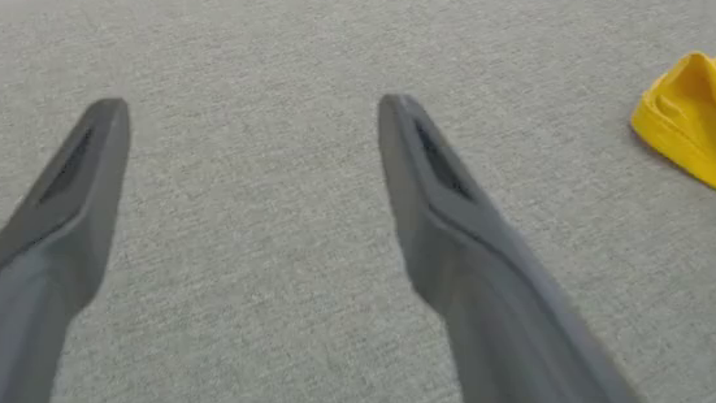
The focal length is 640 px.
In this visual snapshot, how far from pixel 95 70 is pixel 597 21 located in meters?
0.24

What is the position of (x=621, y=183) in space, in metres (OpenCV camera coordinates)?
(0.092, -0.008, 0.250)

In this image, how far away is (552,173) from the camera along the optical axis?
0.25m

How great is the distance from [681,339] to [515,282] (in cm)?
15.6

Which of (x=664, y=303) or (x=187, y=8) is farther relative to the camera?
(x=187, y=8)

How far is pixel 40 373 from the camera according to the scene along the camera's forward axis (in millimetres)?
70

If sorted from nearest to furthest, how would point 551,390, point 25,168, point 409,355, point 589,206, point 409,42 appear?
point 551,390 < point 409,355 < point 25,168 < point 589,206 < point 409,42

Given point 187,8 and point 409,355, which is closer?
point 409,355

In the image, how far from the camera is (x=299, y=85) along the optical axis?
267 millimetres

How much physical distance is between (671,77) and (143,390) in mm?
219

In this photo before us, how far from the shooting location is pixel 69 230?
75 millimetres

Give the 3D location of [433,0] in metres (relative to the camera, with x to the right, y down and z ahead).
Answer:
(0.040, -0.104, 0.329)

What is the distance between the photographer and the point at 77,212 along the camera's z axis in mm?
78

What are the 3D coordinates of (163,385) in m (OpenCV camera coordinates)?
(-0.053, 0.050, 0.177)

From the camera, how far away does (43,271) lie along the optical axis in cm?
7.2

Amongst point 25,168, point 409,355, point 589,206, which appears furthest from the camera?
point 589,206

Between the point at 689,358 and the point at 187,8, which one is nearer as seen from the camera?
the point at 689,358

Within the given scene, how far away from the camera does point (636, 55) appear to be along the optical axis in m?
0.31

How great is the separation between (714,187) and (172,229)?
0.629 feet

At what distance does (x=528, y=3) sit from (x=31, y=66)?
0.25 meters

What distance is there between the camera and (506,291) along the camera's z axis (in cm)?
7.7

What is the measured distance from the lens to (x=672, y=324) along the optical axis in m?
0.21

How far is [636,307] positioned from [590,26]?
15.9 centimetres
